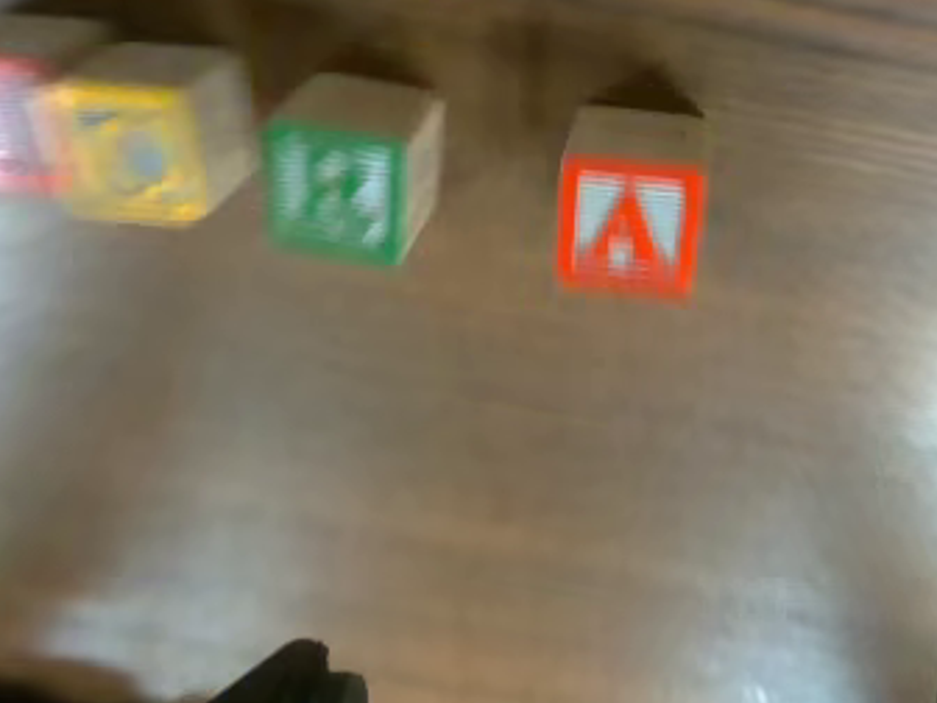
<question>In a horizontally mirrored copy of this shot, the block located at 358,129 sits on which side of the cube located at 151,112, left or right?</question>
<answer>left</answer>
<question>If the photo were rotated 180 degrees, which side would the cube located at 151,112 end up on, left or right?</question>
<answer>right</answer>
